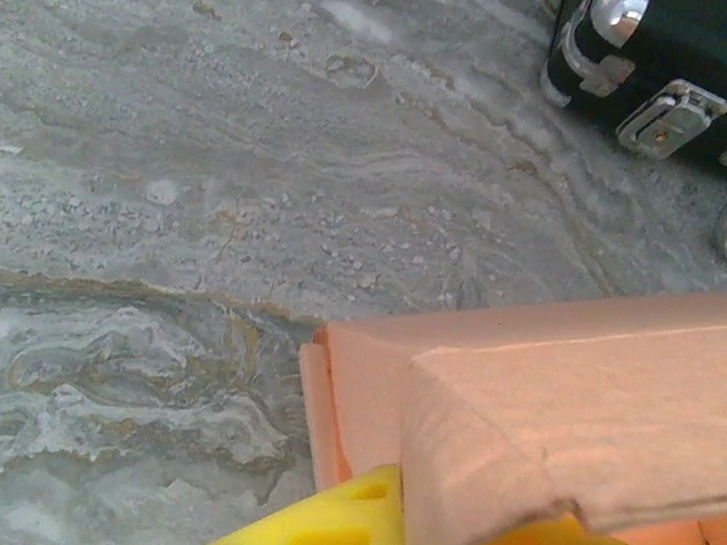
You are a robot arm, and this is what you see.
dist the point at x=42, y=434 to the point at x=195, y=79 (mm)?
About 140 millimetres
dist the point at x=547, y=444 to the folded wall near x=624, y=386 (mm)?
About 16 millimetres
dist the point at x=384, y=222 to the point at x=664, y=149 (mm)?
About 128 millimetres
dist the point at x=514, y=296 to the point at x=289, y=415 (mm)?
About 101 millimetres
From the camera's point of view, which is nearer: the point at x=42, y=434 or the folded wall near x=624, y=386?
The folded wall near x=624, y=386
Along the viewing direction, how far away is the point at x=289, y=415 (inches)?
About 7.8 inches
